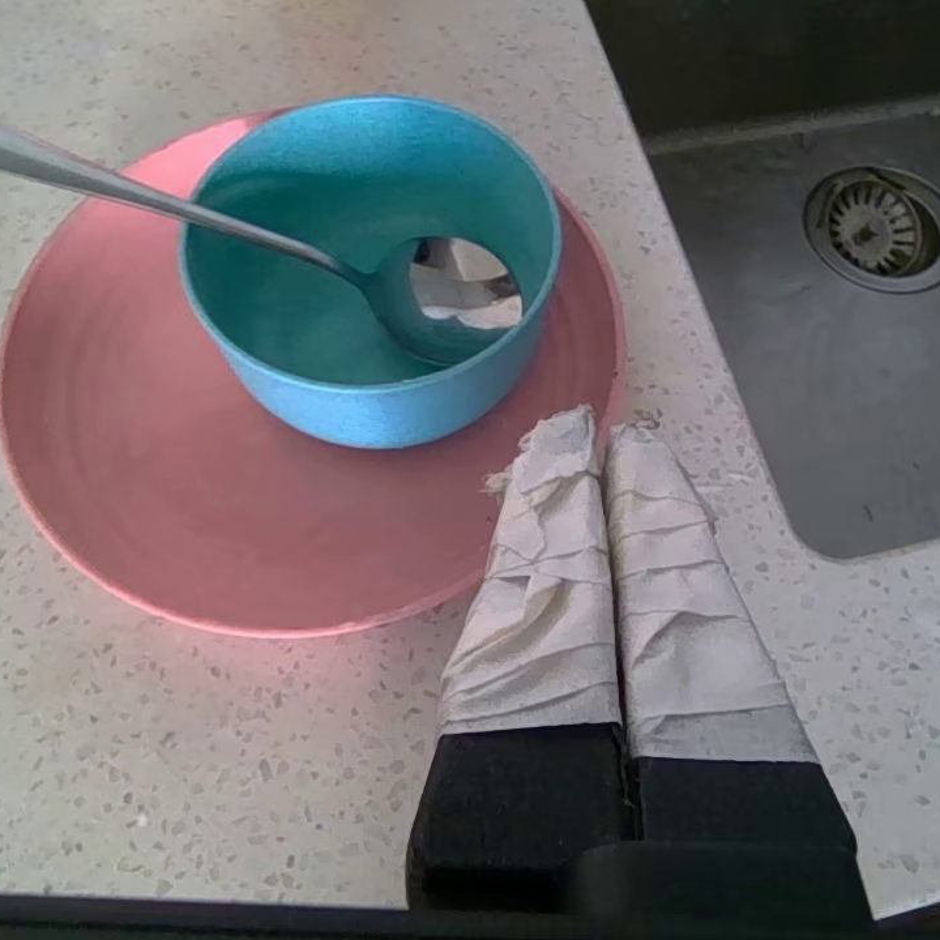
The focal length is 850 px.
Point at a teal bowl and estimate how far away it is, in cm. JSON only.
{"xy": [362, 392], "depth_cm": 24.1}
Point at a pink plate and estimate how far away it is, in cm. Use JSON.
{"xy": [127, 496], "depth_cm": 26.4}
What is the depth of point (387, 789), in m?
0.245
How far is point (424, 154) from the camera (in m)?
0.292
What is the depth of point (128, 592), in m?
0.237
